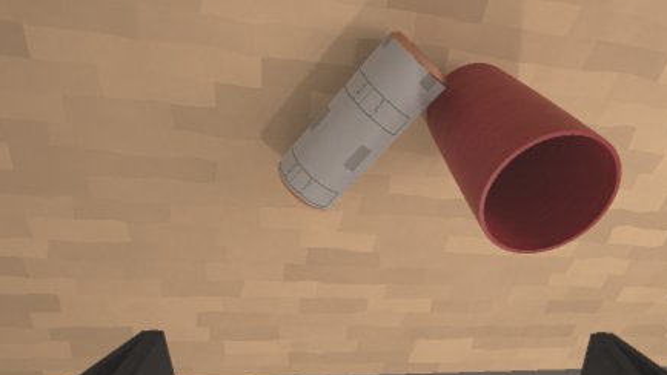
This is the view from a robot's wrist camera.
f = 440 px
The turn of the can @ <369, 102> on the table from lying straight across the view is 50°.
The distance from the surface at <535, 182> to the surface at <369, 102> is 13.3cm.
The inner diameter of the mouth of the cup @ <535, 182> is 7.9cm.
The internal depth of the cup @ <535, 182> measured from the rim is 12.8cm.
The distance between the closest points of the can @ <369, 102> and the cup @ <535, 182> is 0.8cm.
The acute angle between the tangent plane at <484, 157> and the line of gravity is 1°.
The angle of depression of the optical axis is 57°.
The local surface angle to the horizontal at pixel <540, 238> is 89°.
